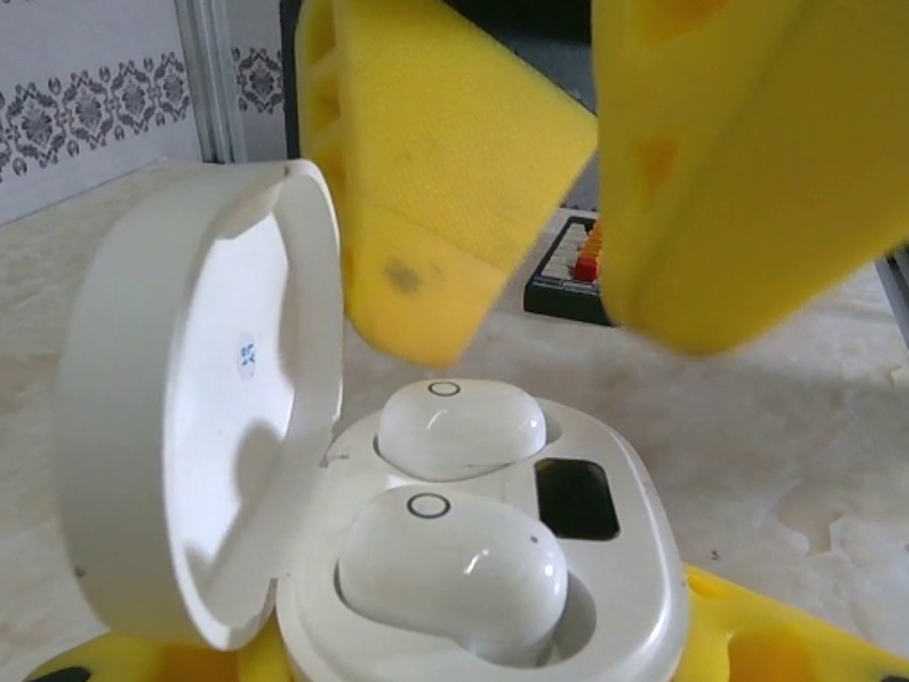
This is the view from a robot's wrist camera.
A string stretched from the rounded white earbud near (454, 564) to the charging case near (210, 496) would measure 3 cm.
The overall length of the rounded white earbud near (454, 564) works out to 2 cm.
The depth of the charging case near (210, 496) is 7 cm.
